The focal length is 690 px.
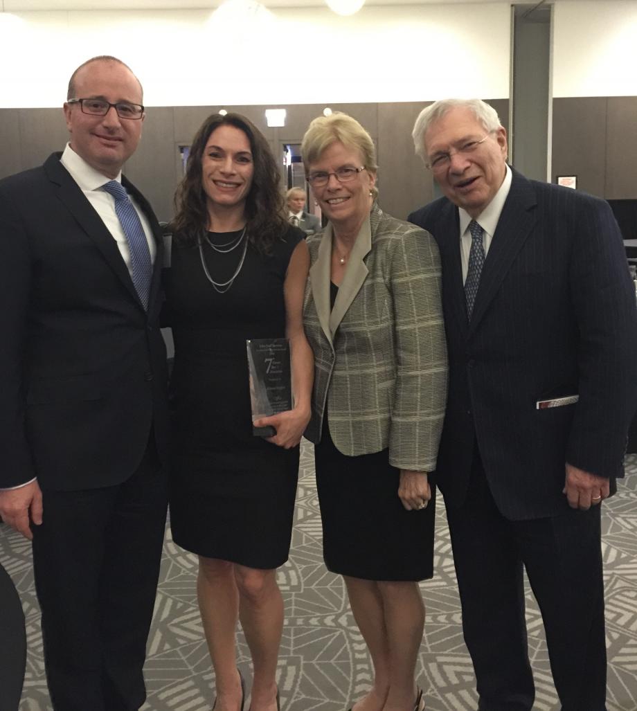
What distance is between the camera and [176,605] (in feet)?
9.30

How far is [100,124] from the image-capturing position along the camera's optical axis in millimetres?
1813

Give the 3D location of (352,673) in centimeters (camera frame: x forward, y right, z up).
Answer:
(234, 12, -108)

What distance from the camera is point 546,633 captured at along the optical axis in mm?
1832

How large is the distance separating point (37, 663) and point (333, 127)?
2.08 metres

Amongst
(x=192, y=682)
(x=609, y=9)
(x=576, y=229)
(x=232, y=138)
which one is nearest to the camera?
(x=576, y=229)

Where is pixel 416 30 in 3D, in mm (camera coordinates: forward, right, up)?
(8836, 1251, 4147)

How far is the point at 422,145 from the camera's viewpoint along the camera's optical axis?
1841 mm

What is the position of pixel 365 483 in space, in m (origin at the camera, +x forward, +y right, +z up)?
(1.92, 0.13, -0.36)

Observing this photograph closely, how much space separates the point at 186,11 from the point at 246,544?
27.9ft

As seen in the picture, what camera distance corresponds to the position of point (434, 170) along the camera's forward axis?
5.93 ft

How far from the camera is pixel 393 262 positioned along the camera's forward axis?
1.80m

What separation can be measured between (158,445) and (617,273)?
1.26 m

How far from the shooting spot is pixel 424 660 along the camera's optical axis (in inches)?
94.9

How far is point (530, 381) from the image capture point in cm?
169

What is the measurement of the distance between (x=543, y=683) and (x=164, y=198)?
8111mm

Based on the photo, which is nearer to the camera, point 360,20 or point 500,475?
point 500,475

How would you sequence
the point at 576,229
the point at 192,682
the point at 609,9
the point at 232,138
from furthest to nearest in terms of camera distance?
1. the point at 609,9
2. the point at 192,682
3. the point at 232,138
4. the point at 576,229

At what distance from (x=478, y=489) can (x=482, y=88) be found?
324 inches

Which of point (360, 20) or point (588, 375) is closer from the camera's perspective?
point (588, 375)

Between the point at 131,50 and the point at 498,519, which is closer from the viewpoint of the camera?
the point at 498,519

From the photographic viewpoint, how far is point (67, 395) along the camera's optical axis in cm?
173

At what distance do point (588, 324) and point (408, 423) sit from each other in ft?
1.63
